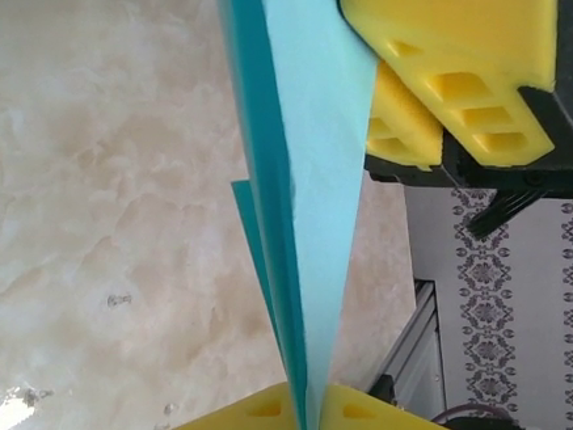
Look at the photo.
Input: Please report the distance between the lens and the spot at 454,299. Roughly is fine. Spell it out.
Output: Seventy-two centimetres.
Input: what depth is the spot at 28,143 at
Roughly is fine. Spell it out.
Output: Twenty-one centimetres.
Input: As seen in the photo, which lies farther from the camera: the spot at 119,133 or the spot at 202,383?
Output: The spot at 202,383.
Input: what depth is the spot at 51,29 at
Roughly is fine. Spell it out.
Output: Twenty-two centimetres.
